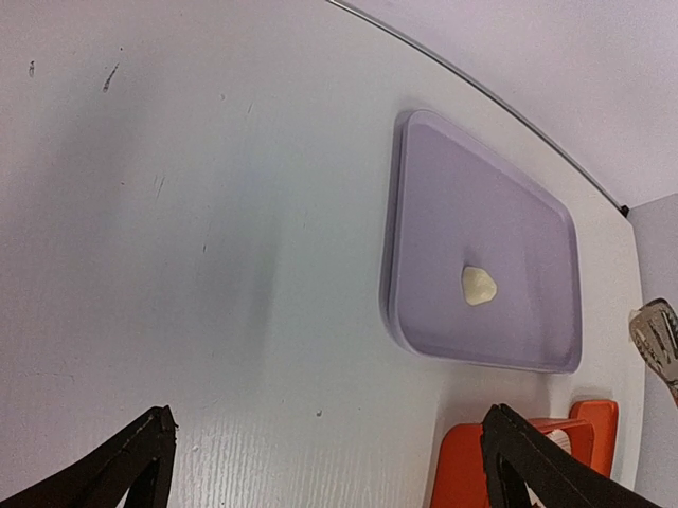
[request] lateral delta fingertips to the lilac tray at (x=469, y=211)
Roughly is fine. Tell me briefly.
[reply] 13 cm right or so.
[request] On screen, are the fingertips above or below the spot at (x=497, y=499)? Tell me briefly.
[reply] In the photo, the fingertips are above the spot at (x=497, y=499).
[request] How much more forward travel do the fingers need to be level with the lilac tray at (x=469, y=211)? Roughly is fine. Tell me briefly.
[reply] 24 cm ahead.
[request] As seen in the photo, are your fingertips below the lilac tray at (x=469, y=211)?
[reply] Yes.
